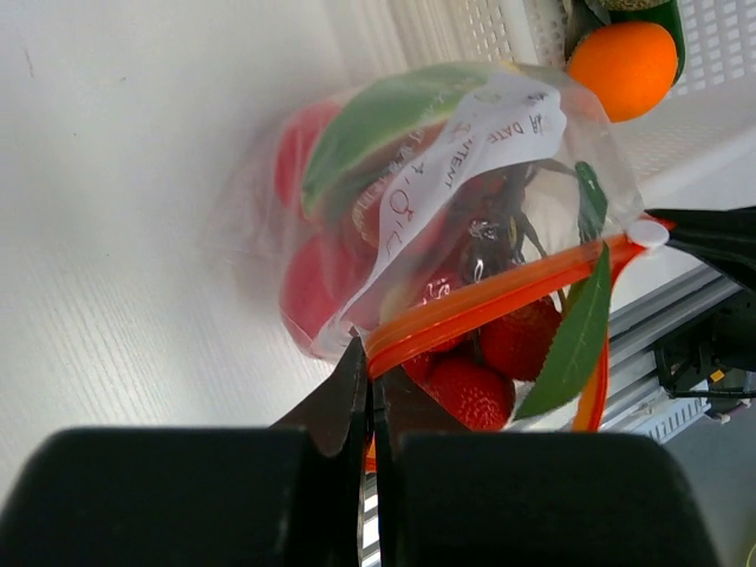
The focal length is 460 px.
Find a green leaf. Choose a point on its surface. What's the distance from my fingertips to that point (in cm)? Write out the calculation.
Where the fingertips would meet: pixel (373, 347), depth ~ 14.9 cm
Green leaf: pixel (579, 341), depth ~ 16.2 cm
Forward = object depth - fingertip depth = 16.2 - 14.9 = 1.3 cm
Right of the fingertips ~ 7.3 cm
Down from the fingertips ~ 0.0 cm
Straight-line distance = sqrt(forward**2 + right**2 + down**2) = sqrt(1.3**2 + 7.3**2 + 0.0**2) = 7.4 cm
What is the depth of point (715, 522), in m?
0.564
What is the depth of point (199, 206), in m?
0.302
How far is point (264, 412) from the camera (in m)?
0.333
